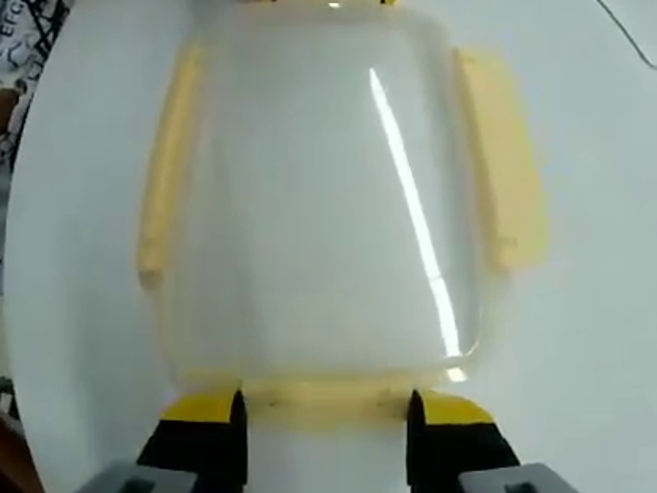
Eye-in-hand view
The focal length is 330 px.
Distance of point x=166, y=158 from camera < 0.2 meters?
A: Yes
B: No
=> A
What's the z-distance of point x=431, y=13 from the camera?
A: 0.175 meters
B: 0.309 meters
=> A
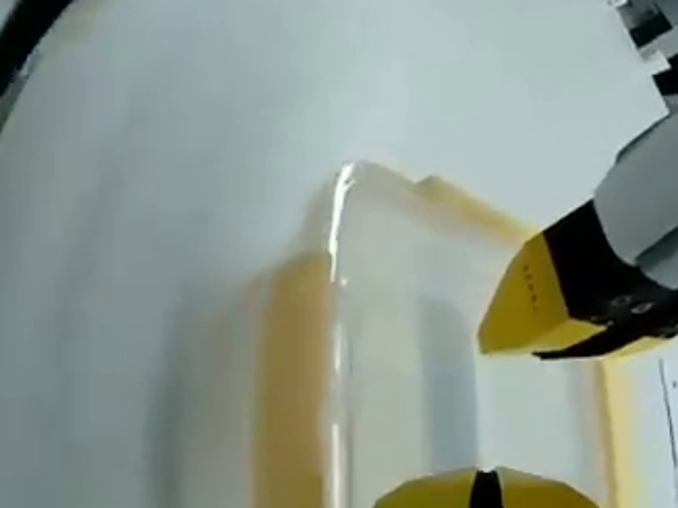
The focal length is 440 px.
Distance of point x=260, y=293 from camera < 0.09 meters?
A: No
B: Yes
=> A
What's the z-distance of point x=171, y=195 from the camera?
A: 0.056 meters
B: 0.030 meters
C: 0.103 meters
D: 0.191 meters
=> D
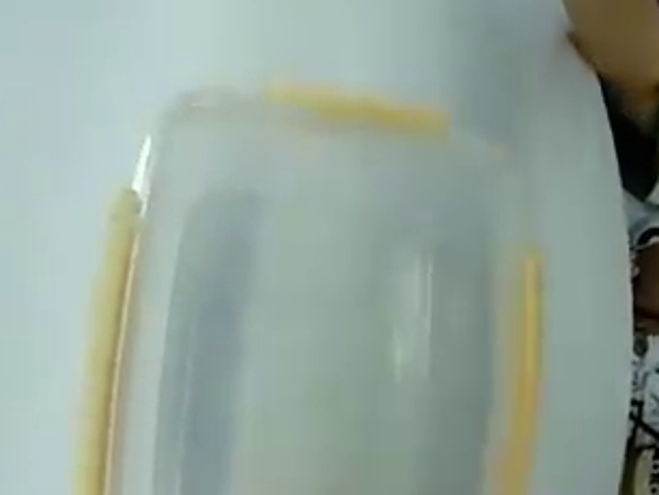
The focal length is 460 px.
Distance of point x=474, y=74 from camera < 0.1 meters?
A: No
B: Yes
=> A
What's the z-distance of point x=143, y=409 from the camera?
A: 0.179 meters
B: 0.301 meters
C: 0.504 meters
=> A
